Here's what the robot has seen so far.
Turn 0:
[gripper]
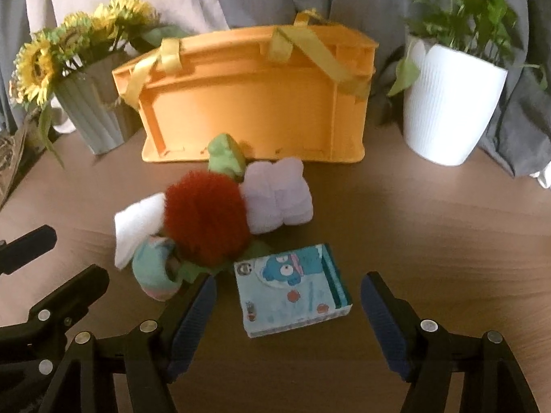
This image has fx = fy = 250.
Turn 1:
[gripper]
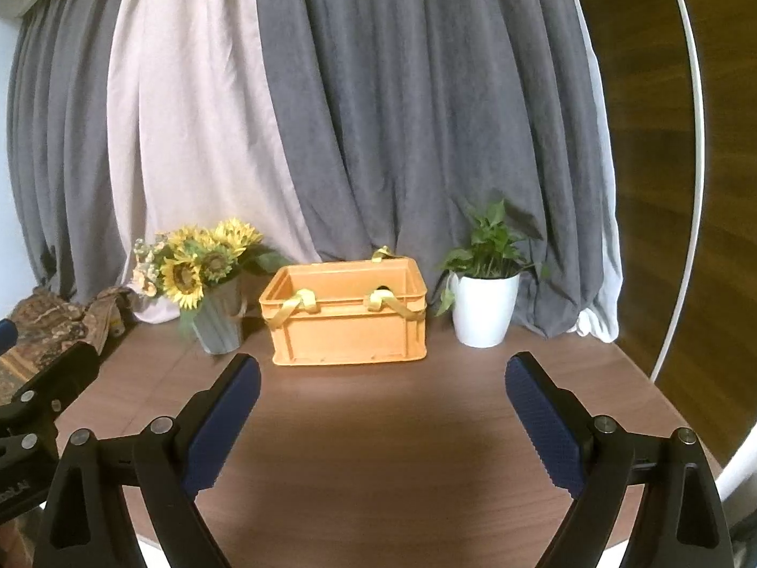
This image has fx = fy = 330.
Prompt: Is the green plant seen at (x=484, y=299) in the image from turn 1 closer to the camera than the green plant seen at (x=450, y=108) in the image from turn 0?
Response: no

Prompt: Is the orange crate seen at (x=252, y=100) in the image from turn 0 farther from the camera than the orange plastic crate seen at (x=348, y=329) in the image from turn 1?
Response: no

